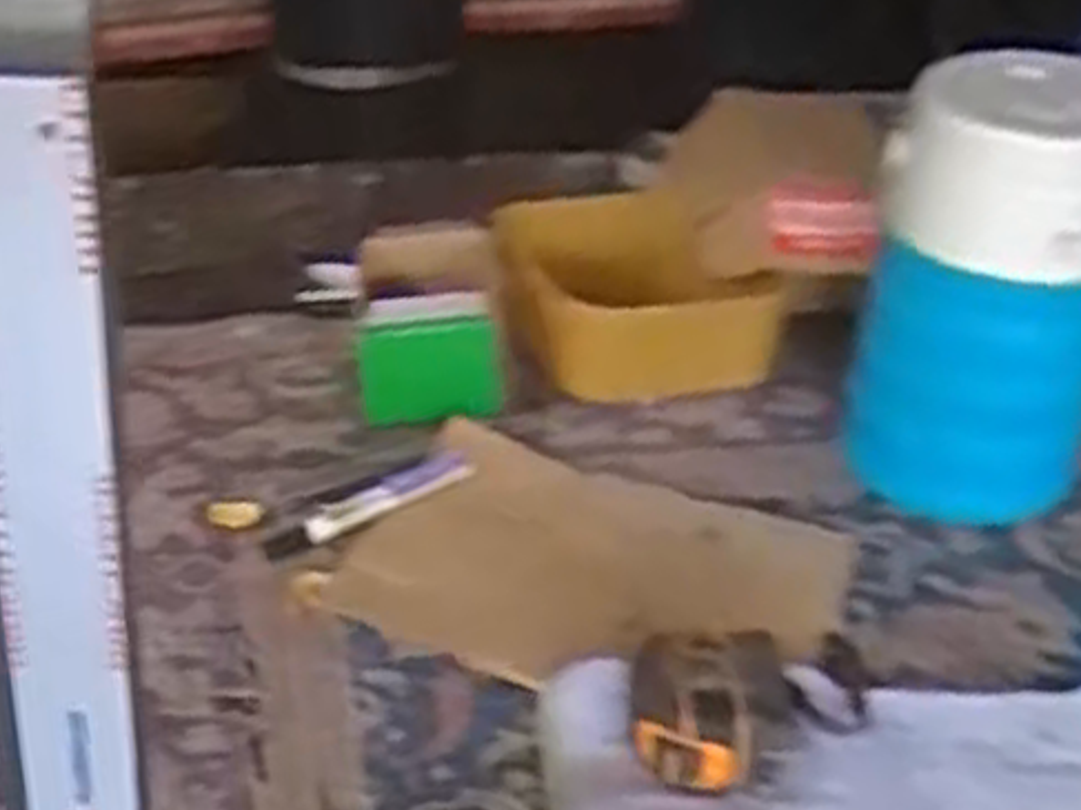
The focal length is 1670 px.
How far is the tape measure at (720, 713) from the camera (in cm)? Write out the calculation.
Opposite edges: (627, 713), (792, 713)
Actual size ≈ 8.0 cm
Size in the image = 792 - 627 = 165 px
Distance from the camera = focal length * actual size / size in the image = 1670 * 8.0 / 165 = 81.0 cm
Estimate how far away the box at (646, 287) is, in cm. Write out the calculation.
Opposite edges: (504, 296), (789, 296)
Actual size ≈ 19.0 cm
Size in the image = 789 - 504 = 285 px
Distance from the camera = focal length * actual size / size in the image = 1670 * 19.0 / 285 = 111.3 cm
